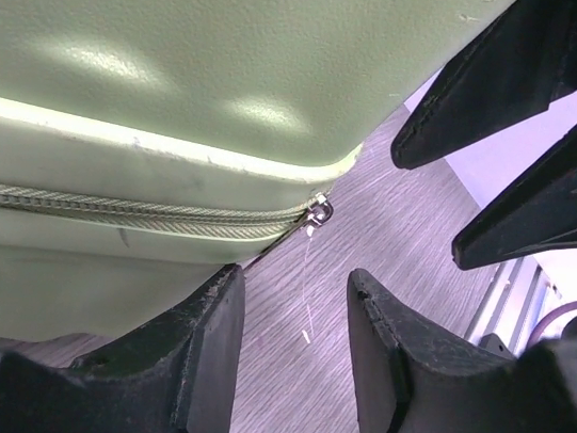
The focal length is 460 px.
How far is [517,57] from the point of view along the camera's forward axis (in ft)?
0.503

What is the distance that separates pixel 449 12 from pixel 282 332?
8.89 inches

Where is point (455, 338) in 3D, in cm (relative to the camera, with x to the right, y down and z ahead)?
(3.3, 2.4, 8.8)

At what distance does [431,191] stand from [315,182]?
1.352ft

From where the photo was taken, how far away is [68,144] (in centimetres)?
7.8

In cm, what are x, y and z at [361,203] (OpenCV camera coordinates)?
(6.3, -1.1, 39.7)

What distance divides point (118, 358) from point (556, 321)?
557 millimetres

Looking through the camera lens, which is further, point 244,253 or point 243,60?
point 244,253

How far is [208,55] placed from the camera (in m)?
0.075

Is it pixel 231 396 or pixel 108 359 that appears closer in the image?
pixel 108 359

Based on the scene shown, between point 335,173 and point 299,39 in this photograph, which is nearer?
point 299,39

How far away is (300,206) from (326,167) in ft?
0.044

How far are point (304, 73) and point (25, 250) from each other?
0.254 feet

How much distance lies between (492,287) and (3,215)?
18.60 inches

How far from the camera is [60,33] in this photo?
6.6 cm

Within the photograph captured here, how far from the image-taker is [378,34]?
0.260 feet

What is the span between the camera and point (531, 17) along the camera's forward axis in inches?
5.68

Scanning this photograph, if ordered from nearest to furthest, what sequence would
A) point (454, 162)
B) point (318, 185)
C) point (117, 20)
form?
point (117, 20), point (318, 185), point (454, 162)

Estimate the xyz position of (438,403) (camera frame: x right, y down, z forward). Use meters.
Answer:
(0.017, 0.021, 0.051)

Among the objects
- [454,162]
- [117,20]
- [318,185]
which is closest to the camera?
[117,20]

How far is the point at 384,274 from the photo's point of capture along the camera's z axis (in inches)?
14.45

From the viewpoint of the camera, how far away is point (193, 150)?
0.089 meters

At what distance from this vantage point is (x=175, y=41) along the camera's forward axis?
0.071 m
